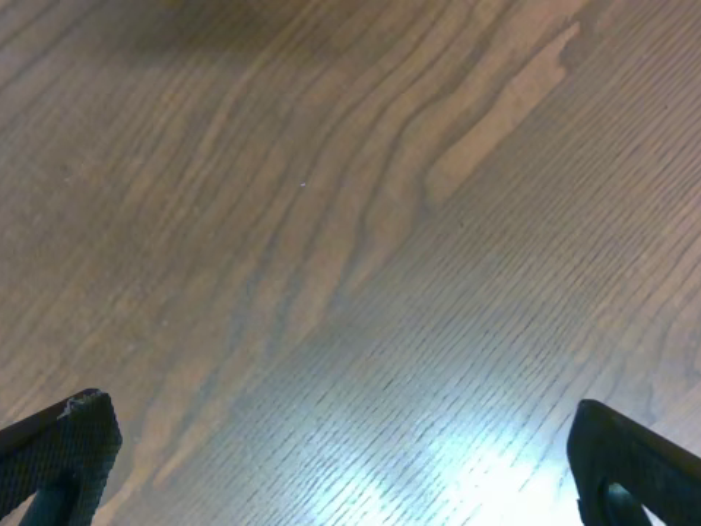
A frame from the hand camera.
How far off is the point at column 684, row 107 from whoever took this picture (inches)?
10 inches.
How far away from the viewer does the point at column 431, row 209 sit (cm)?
26 centimetres.
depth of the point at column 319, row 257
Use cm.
26 centimetres.
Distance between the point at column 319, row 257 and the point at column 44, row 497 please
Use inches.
7 inches.
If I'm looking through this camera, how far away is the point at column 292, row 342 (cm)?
27 centimetres.
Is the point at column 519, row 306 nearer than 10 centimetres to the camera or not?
No.
